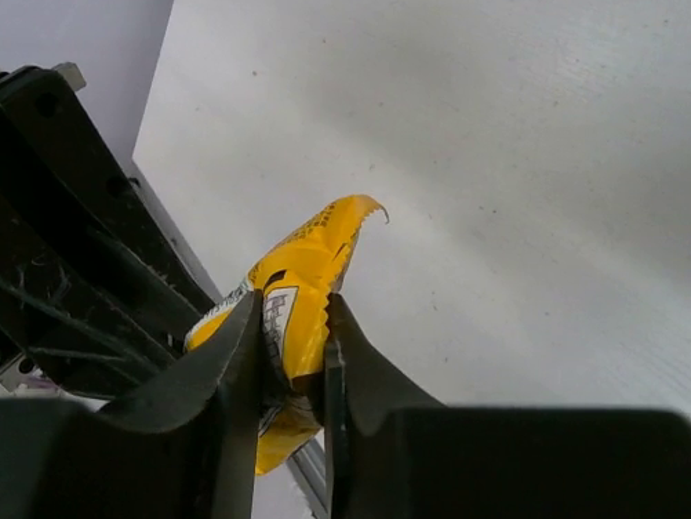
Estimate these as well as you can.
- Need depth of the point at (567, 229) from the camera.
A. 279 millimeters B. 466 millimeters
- A
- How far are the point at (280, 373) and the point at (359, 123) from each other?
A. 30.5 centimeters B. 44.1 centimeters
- A
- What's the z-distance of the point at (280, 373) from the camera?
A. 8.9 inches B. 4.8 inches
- B
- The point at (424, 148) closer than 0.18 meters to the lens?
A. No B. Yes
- A
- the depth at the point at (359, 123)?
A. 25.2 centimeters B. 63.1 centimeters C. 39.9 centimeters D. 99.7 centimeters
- C
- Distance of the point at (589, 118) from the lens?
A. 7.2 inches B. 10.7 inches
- B
